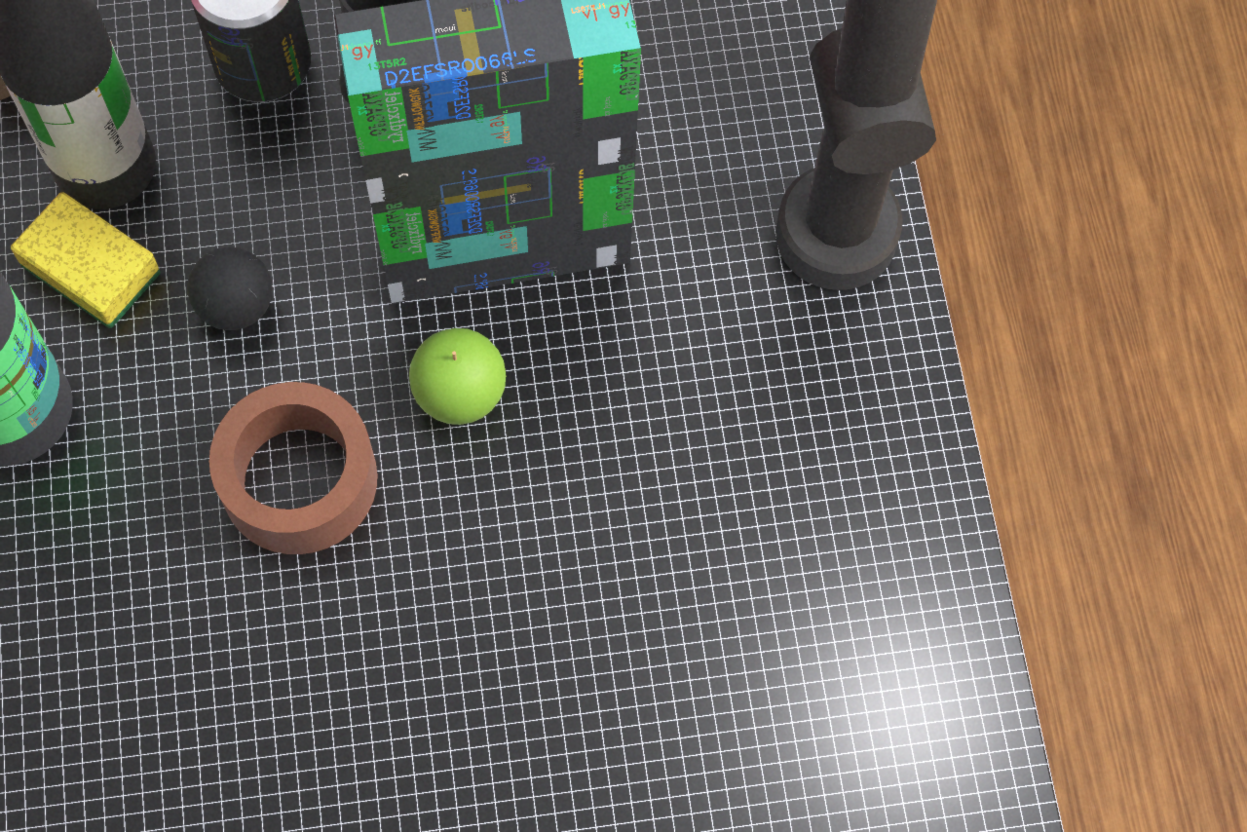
which farther the box seen at (494, 137) vs point (756, 173):
point (756, 173)
the ball seen at (230, 288) distance to camera:
1.40 m
distance the ball seen at (230, 288) to the sponge seen at (86, 259):
0.12 m
